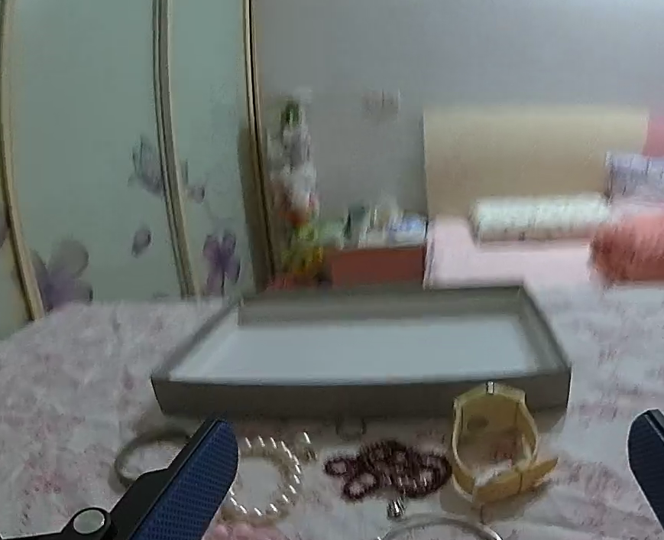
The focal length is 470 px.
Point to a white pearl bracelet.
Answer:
(275, 474)

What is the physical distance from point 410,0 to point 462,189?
1032 millimetres

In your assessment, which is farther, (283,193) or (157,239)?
(283,193)

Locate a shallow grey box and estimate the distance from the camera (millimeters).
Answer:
[357, 393], 317 millimeters

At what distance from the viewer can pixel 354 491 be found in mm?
253

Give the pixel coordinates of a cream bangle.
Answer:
[497,451]

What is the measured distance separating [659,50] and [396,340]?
2.465m

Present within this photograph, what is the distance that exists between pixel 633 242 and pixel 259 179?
1.860m

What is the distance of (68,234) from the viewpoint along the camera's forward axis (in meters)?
1.192

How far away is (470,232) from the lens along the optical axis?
2.097 metres

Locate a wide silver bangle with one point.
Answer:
[149, 450]

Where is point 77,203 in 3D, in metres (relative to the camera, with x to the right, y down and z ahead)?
(-0.755, -0.193, 1.229)

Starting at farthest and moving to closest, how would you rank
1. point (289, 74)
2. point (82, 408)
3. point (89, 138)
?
point (289, 74)
point (89, 138)
point (82, 408)

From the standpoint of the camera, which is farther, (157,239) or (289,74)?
(289,74)

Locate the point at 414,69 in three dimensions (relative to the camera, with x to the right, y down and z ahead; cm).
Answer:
(37.9, -101.3, 220.6)

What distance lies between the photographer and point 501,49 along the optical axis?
2.075 metres

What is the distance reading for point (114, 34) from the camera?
131.4cm

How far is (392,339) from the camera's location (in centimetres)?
44.8

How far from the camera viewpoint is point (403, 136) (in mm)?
2304

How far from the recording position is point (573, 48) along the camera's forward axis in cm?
197.8

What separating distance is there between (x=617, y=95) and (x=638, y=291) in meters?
2.060
